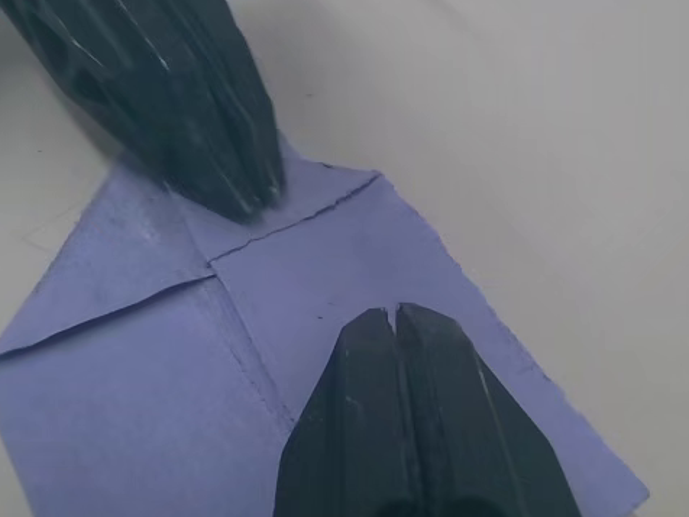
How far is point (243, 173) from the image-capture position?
0.11 m

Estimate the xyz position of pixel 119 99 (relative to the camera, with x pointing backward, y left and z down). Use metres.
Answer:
(-0.099, 0.039, -0.028)

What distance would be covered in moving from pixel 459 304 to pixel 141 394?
6.1 cm

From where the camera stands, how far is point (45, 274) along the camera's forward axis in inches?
4.13

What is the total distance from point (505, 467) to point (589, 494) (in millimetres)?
42

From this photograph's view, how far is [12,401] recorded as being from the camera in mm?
91

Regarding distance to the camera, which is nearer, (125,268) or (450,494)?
(450,494)

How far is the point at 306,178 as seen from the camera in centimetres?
12.4

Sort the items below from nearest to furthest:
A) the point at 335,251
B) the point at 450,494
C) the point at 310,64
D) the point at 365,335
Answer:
the point at 450,494
the point at 365,335
the point at 335,251
the point at 310,64

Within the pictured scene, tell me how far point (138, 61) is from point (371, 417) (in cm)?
7.0

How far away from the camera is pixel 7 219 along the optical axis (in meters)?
0.11

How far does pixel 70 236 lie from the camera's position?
0.11 m

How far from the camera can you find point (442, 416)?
6.5 cm

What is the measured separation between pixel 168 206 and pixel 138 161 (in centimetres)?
1.5

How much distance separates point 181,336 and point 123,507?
0.095 feet

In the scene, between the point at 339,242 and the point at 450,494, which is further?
the point at 339,242

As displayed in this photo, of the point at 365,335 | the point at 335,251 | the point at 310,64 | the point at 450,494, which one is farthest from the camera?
the point at 310,64

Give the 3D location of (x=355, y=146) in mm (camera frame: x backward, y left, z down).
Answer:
(-135, -3, -26)

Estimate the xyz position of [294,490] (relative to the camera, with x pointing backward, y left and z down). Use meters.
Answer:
(-0.062, 0.006, 0.026)

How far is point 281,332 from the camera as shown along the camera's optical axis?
0.10m

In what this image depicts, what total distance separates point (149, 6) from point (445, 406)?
0.268 feet

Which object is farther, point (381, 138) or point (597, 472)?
point (381, 138)

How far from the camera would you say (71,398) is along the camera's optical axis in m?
0.09
